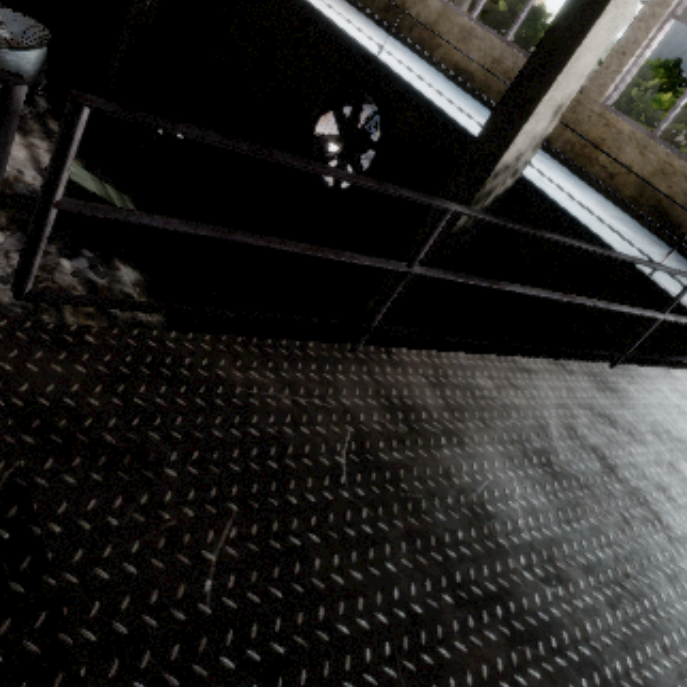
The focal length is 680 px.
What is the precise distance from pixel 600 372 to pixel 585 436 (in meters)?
0.92

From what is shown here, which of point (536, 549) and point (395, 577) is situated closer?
point (395, 577)

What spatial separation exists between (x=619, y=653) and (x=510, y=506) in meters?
0.54

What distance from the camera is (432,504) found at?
215 cm

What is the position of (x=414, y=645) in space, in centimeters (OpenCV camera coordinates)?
(17, 74, 166)

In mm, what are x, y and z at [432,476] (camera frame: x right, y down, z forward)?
(286, 448, 2277)

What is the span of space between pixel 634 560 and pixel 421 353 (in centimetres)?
112

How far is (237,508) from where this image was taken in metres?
1.70

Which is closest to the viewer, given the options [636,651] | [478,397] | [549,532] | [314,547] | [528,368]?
[314,547]

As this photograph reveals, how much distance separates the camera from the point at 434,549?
1987 mm

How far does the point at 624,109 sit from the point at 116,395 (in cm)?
2666

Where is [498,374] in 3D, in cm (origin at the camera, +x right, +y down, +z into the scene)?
(70, 15, 323)

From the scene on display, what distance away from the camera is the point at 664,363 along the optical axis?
9361 mm

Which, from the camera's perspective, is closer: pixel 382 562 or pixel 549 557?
pixel 382 562

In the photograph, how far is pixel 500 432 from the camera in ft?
9.14

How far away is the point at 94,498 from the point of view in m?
1.49

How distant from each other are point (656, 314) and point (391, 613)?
2.82 metres

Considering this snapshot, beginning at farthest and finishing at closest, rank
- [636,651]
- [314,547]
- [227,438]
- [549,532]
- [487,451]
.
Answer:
[487,451]
[549,532]
[636,651]
[227,438]
[314,547]

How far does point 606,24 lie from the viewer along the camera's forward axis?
7121 mm

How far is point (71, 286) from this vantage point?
29.4 feet

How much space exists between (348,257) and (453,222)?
238 inches

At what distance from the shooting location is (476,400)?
9.52 ft
